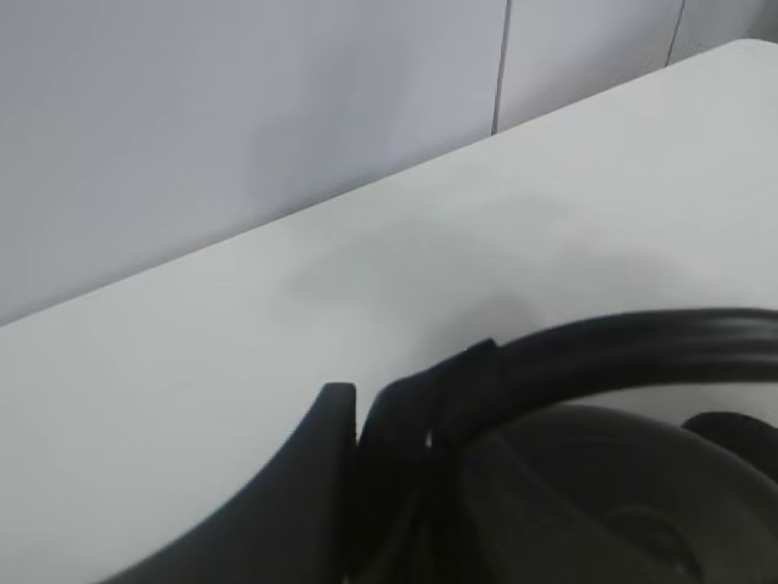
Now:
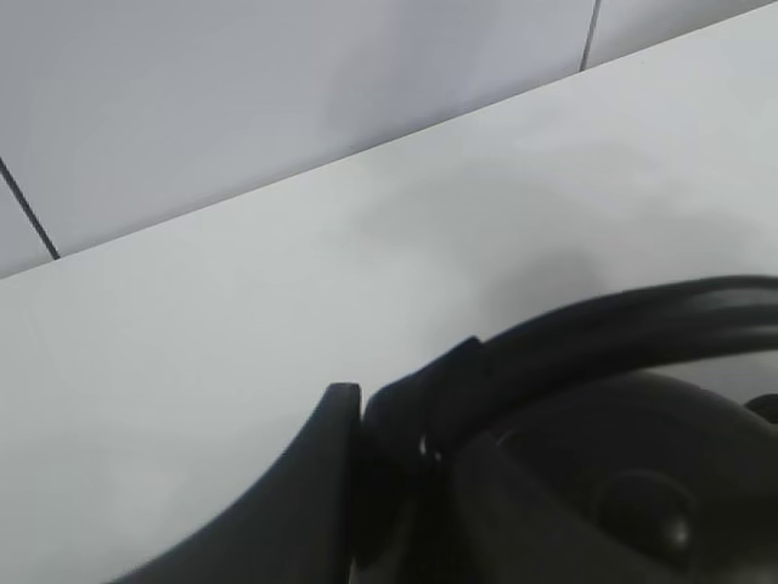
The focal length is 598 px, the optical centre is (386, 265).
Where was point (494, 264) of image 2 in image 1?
[428, 314]
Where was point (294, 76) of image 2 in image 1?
[213, 141]
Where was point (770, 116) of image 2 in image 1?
[669, 163]
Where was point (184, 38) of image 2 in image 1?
[94, 103]
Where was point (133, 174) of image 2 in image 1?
[40, 247]
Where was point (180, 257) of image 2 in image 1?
[94, 333]
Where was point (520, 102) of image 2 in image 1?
[440, 163]
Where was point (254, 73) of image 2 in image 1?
[171, 138]
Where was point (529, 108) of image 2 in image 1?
[449, 168]
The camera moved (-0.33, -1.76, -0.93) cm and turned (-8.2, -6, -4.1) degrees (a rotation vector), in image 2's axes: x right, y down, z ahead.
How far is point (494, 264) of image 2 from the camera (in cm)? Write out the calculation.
Same point in image 1: (428, 314)
Lens distortion: small
Corrected for the turn = (428, 314) rotated by (8.2, 6, 4.1) degrees = (491, 234)
Disparity in y = 234 - 264 = -30 px
Pixels from centre = 234 - 265 = -31 px
Depth = (focal length * move down - pixels from centre * move ahead) / disparity = (598 * (-1.76) - (-31) * (-0.93)) / (-30) = (-1052.48 - 28.83) / (-30) = -1081.31 / (-30) = 36.0 cm
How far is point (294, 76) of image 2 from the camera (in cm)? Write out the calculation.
Same point in image 1: (213, 141)
Lens distortion: small
Corrected for the turn = (213, 141) rotated by (8.2, 6, 4.1) degrees = (286, 42)
Disparity in y = 42 - 76 = -34 px
Pixels from centre = 42 - 265 = -223 px
Depth = (focal length * move down - pixels from centre * move ahead) / disparity = (598 * (-1.76) - (-223) * (-0.93)) / (-34) = (-1052.48 - 207.39) / (-34) = -1259.87 / (-34) = 37.1 cm
